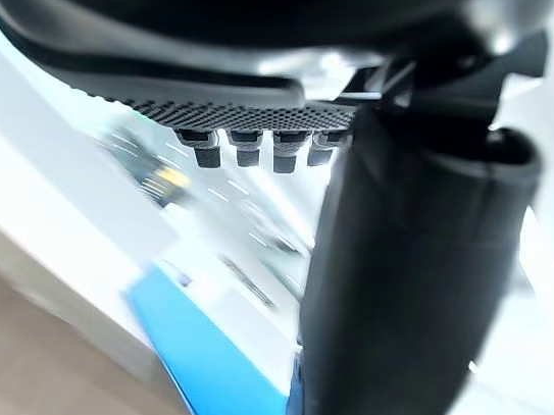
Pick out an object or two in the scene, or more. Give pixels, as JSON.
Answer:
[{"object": "folder", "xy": [205, 375]}]

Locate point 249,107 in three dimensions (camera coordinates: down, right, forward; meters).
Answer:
(-0.021, -0.006, 0.065)

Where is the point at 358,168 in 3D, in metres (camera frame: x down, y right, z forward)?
(-0.006, 0.013, 0.049)

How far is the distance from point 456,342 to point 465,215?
0.077ft

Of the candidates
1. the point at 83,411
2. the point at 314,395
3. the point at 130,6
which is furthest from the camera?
the point at 83,411

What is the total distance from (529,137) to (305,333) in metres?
0.053

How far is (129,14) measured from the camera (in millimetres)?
41

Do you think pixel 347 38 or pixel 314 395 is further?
pixel 314 395

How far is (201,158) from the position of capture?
0.553ft

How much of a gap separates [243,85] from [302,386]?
0.067 m

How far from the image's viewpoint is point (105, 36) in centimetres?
4.4

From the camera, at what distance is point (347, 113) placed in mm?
75

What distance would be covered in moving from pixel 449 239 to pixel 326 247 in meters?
0.020

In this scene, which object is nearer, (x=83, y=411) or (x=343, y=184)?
(x=343, y=184)

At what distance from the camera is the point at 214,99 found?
60 mm

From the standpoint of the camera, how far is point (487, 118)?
47 mm

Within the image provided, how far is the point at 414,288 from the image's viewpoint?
48mm

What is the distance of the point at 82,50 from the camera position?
0.151ft
